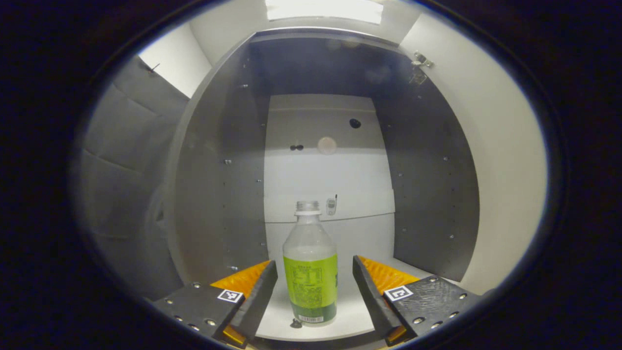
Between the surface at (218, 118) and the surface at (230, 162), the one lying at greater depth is the surface at (230, 162).
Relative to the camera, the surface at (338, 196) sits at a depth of 432 millimeters.
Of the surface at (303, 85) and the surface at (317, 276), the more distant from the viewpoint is the surface at (303, 85).
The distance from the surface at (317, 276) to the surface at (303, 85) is 552 millimeters.
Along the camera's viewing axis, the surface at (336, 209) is 423 millimeters out.
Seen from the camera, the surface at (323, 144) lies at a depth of 463 millimeters.
